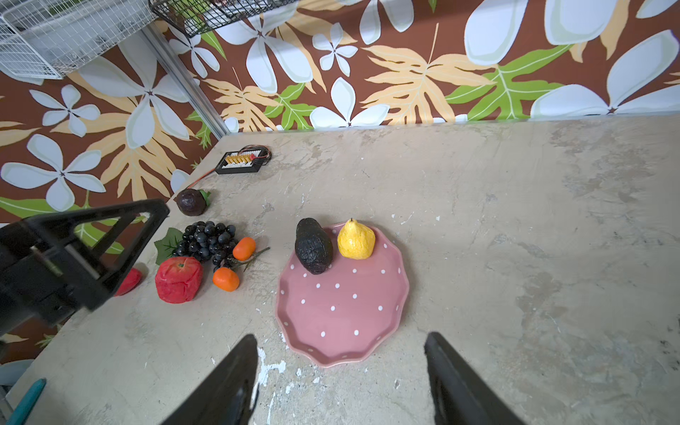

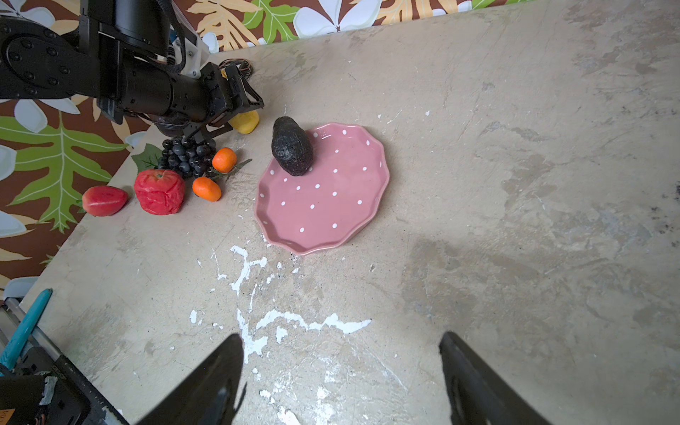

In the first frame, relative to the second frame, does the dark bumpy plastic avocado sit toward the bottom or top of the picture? Bottom
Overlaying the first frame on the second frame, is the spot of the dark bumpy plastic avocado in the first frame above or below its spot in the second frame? Below
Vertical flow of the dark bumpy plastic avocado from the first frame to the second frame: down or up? Up
